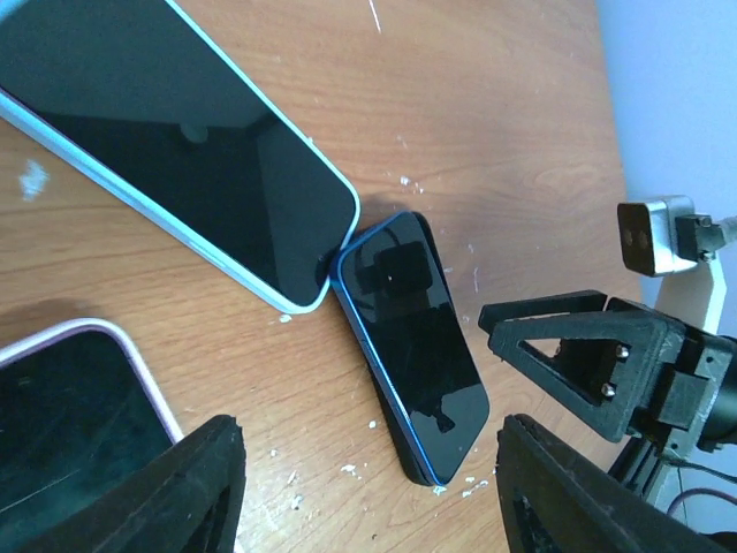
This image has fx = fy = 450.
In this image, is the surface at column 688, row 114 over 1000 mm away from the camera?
Nope

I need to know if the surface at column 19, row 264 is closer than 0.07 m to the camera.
Nope

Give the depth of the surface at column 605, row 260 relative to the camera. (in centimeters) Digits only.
54.0

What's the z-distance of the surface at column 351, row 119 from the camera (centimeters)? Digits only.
25.4

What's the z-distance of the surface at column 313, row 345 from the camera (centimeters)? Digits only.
22.1

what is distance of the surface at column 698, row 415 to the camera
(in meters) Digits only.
0.208

